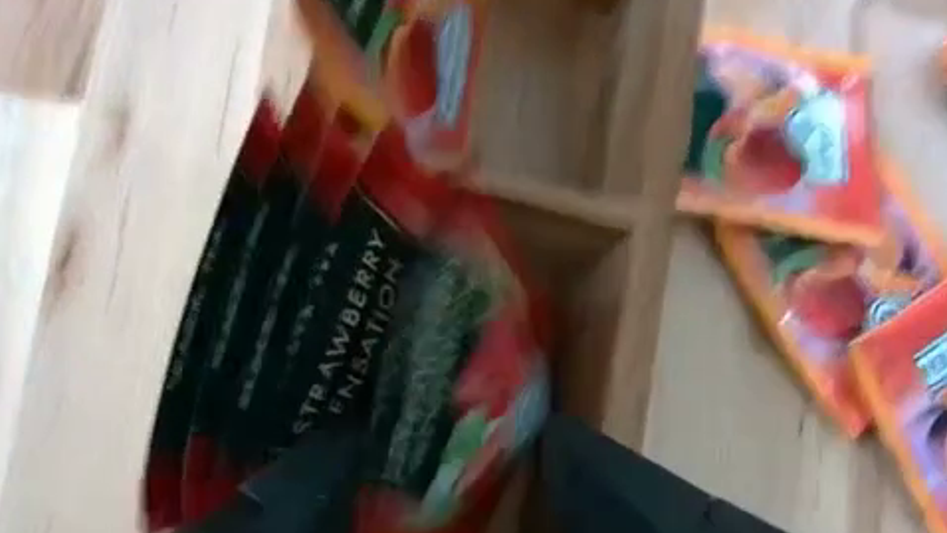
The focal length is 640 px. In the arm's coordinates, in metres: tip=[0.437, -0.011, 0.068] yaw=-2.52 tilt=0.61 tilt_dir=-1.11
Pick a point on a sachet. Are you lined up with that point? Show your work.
Sachet: pixel (452, 377)
Spot straight below the gripper: (458, 450)
Error right in the image ≈ -0.001 m
Error up in the image ≈ 0.013 m
Image right, in the arm's axes = (cos(yaw), sin(yaw)) = (cos(-2.52), sin(-2.52)) = (-0.813, -0.582)
Image up, in the arm's axes = (-sin(yaw), cos(yaw)) = (0.582, -0.813)
Move = error right × image right + error up × image up = -0.001 × (-0.813, -0.582) + 0.013 × (0.582, -0.813) = (0.008, -0.010) m
New position = tip + move = (0.437, -0.011) + (0.008, -0.010) = (0.445, -0.021) m
Length of the move = √(0.008² + (-0.010)²) = 0.013 m
Lined up (within 0.02 m)? 0.013 < 0.02, so yes
